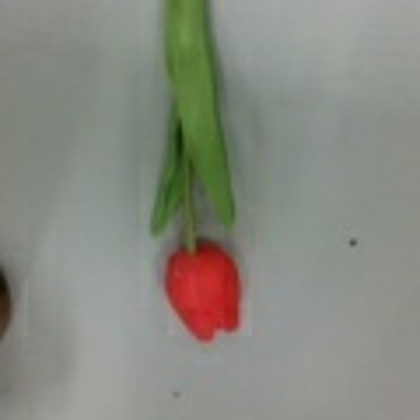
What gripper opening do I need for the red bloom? 3.1 centimeters
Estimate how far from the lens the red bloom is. 22.8 centimeters
